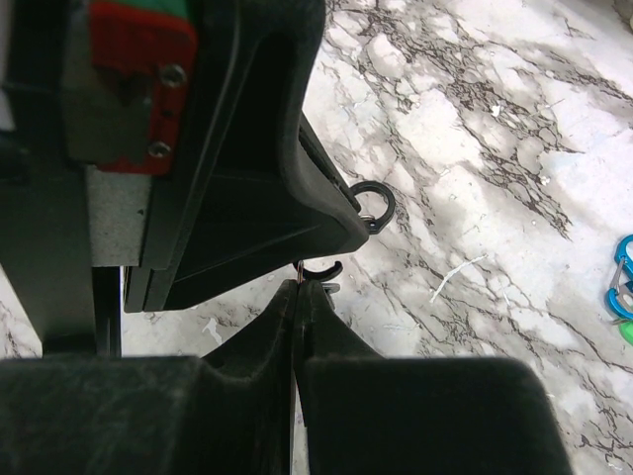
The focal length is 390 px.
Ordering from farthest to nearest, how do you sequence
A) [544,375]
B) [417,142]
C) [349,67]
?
[349,67]
[417,142]
[544,375]

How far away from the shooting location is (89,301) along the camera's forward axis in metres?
0.08

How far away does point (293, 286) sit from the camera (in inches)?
5.32

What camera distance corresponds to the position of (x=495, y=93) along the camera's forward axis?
0.26m

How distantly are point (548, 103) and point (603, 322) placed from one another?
0.14m

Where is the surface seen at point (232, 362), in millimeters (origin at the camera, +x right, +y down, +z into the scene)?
(-16, 23, 73)

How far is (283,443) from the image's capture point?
0.230 ft

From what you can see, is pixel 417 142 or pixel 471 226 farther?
pixel 417 142

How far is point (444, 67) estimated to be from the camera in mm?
265

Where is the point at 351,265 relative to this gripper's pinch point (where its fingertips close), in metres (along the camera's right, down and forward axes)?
(0.026, -0.003, 0.078)

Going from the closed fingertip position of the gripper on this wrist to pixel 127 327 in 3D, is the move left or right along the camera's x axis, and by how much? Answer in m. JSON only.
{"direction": "left", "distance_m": 0.105}

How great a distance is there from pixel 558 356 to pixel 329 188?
0.557ft

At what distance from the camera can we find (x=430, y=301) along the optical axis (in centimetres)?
21.7

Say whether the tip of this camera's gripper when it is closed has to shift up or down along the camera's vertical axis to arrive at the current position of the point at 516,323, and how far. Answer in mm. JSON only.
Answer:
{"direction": "down", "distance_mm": 27}

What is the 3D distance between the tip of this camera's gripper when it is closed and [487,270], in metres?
0.12

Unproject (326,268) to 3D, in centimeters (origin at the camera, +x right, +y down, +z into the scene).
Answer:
(0.5, 1.7, 22.8)

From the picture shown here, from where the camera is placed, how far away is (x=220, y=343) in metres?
0.22

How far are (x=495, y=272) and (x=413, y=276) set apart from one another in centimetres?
4.5

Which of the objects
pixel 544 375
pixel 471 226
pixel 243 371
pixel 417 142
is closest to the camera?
pixel 243 371

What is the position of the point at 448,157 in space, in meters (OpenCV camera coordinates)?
(0.082, -0.051, 0.243)

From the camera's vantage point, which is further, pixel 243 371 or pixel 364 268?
pixel 364 268

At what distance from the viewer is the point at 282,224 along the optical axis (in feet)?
0.39

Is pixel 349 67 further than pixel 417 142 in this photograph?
Yes

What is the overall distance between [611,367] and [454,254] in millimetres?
96

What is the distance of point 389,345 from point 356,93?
0.544ft

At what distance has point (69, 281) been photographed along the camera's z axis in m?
0.07

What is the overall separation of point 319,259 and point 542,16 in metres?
0.23
